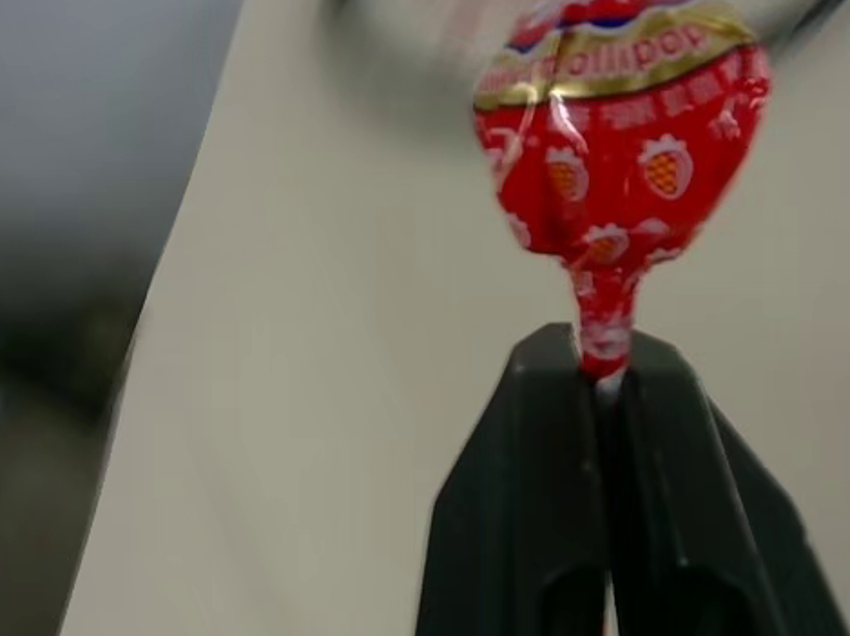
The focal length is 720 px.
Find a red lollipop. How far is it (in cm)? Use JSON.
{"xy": [620, 131], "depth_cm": 7.2}
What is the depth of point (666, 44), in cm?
7.4
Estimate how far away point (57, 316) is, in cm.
83.0
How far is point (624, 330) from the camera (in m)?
0.078
